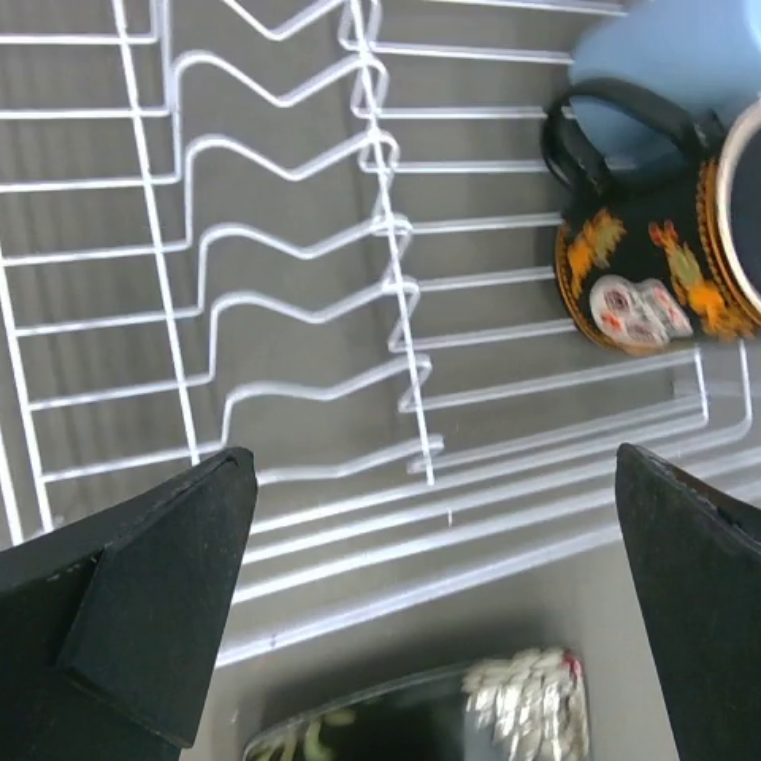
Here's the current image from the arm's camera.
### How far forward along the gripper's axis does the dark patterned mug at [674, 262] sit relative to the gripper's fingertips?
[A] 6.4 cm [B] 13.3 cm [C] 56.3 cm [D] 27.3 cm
[B]

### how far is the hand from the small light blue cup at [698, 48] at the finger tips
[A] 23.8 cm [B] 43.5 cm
[A]

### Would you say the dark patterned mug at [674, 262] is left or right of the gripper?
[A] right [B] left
[A]

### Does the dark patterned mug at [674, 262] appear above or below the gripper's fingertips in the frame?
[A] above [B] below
[A]

